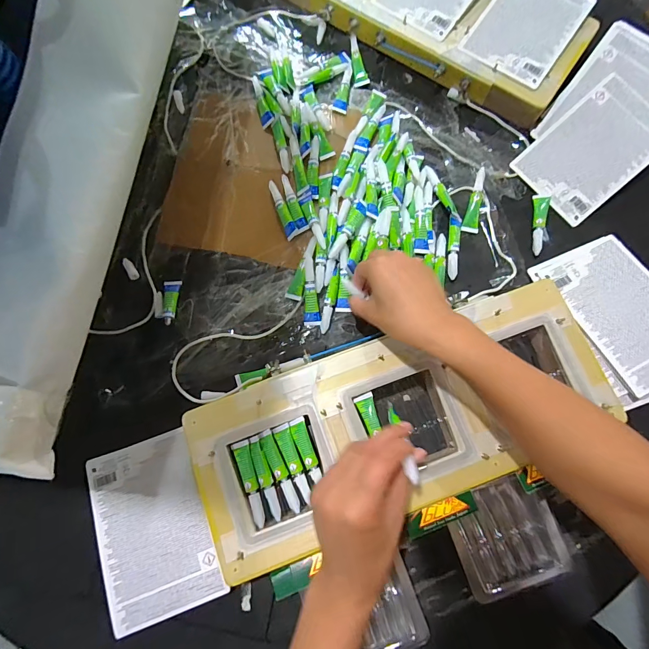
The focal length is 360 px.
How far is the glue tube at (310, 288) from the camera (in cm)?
42.1
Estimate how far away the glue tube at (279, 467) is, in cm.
35.8
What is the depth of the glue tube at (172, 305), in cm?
42.5
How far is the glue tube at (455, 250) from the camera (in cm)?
44.0
